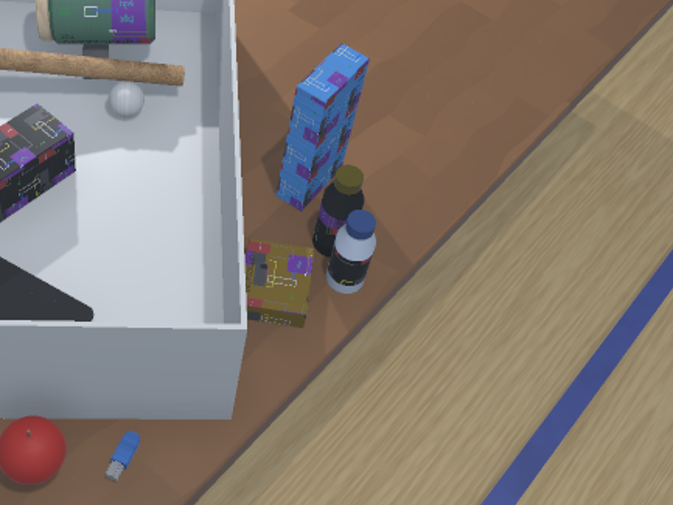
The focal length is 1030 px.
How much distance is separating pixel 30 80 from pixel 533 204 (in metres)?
1.48

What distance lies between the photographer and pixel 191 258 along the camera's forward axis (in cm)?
112.5

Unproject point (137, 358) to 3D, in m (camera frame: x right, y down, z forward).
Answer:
(-0.177, 0.094, 0.912)

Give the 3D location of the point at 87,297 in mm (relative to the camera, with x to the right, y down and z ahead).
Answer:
(-261, 47, 1074)

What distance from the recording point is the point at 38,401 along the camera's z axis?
962 millimetres

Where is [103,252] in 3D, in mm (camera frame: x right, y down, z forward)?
(-253, 0, 1110)

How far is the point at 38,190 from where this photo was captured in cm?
113.0

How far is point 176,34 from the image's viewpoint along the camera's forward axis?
1328mm

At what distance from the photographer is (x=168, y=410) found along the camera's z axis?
998 mm

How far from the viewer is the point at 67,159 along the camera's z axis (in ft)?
3.74

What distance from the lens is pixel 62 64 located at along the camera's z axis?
3.858 feet

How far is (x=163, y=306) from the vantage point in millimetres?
1083

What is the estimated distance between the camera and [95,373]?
0.93 metres
